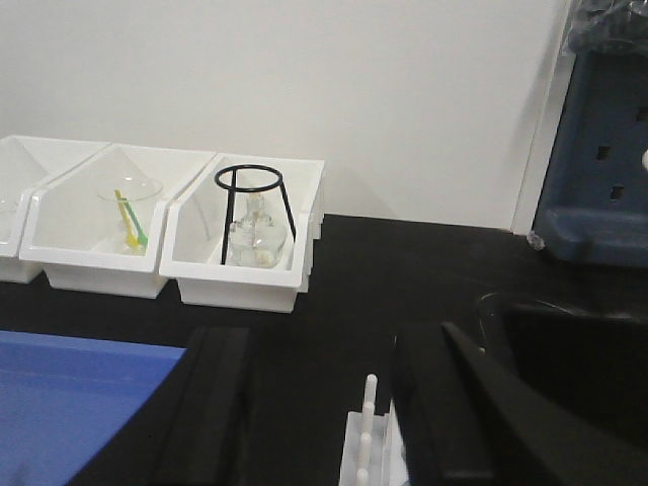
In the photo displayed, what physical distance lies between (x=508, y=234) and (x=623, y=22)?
0.321 meters

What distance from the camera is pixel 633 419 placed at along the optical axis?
46.5 centimetres

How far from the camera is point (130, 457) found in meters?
0.071

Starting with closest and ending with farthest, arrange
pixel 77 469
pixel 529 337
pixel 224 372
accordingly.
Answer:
pixel 224 372 < pixel 77 469 < pixel 529 337

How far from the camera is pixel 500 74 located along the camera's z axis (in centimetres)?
68.0

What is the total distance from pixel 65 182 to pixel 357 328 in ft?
1.285

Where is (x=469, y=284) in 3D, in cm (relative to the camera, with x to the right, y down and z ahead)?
(18.5, 6.9, 64.4)

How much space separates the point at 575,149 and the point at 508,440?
705 mm

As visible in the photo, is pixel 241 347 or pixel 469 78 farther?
pixel 469 78

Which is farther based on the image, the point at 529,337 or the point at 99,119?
the point at 99,119

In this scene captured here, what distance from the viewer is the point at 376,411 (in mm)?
453

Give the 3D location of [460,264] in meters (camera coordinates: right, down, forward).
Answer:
(0.185, 0.047, 0.683)

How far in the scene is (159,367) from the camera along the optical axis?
0.461 m

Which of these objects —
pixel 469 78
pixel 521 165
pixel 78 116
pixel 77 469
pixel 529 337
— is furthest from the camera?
pixel 78 116

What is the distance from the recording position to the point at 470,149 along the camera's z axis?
0.734 meters

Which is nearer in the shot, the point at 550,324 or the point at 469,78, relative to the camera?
the point at 550,324

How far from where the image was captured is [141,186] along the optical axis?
730mm

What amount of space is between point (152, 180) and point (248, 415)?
0.686 m

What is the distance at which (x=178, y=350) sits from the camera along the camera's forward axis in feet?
1.529

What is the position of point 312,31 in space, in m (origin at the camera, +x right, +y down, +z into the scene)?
(-0.016, -0.270, 0.683)

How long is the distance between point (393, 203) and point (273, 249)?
9.62 inches

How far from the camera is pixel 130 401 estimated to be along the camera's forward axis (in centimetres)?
45.1
